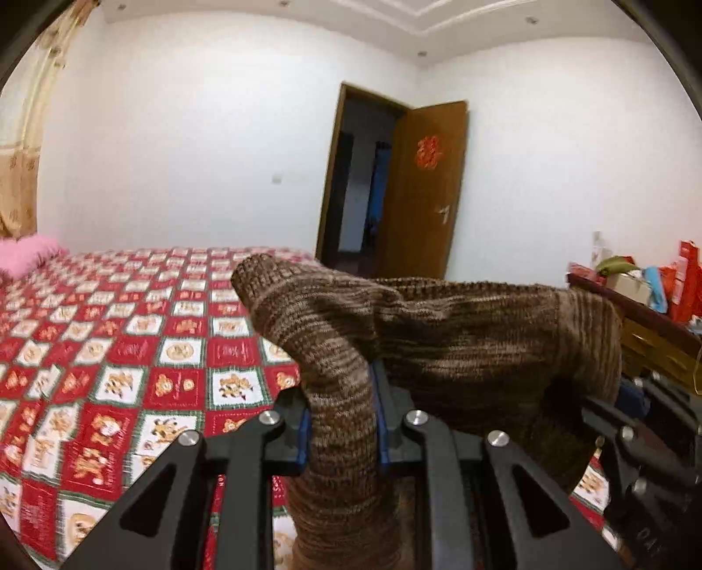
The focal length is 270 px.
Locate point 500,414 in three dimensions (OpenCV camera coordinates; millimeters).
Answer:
(74, 54, 102)

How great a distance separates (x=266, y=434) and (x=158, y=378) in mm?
397

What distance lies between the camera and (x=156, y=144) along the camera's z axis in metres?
1.416

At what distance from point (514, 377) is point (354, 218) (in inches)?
171.70

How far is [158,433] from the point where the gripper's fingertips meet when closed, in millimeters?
292

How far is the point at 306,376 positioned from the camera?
0.278ft

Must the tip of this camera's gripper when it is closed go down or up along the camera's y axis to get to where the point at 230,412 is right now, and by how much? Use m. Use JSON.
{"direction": "down", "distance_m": 0.122}

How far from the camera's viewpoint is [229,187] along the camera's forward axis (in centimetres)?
187.4

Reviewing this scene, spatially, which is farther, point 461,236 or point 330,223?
point 330,223

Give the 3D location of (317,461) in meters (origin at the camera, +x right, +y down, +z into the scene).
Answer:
(-0.008, 0.050, 0.071)

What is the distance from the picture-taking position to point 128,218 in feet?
4.898

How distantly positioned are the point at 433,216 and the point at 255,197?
5.044 feet

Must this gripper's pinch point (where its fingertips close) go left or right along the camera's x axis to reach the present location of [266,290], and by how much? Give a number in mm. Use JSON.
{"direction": "left", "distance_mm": 26}

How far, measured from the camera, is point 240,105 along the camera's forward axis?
1.627 m

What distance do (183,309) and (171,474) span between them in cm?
62.5

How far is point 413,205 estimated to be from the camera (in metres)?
2.397

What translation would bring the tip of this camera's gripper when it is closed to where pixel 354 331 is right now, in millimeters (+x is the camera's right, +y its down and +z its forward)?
(5, -23, -34)

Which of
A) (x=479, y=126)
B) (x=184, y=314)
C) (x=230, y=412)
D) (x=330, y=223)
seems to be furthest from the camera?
(x=330, y=223)

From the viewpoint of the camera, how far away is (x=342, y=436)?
2.85 inches

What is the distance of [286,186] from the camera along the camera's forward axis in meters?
2.102

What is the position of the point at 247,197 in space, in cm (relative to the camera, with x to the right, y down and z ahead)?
(-77.0, -82.2, 197.8)

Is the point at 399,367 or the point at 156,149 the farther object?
the point at 156,149

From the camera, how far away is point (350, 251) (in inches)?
173.81

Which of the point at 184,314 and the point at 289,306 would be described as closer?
the point at 289,306

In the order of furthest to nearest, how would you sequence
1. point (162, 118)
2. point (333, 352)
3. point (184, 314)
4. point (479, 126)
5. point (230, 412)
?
1. point (479, 126)
2. point (162, 118)
3. point (184, 314)
4. point (230, 412)
5. point (333, 352)

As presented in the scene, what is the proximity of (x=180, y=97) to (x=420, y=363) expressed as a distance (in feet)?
7.852

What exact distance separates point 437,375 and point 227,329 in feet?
1.687
